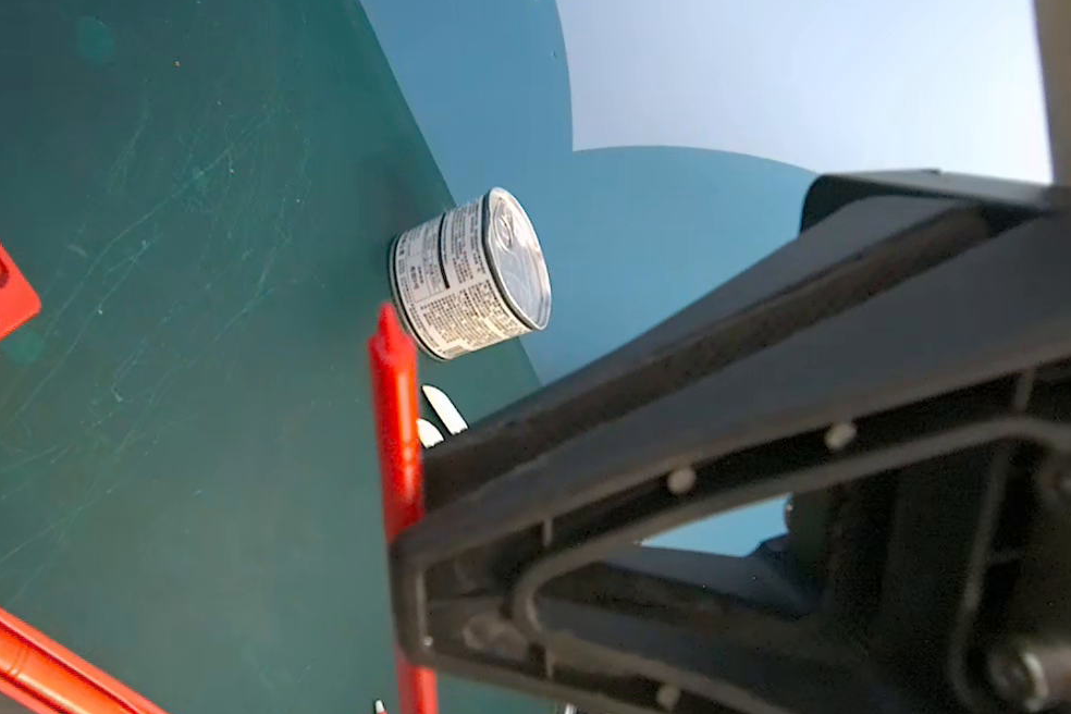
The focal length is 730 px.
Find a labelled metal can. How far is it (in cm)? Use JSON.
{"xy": [467, 259], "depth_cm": 35.8}
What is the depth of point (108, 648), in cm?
20.2
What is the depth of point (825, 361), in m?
0.074
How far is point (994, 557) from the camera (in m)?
0.078
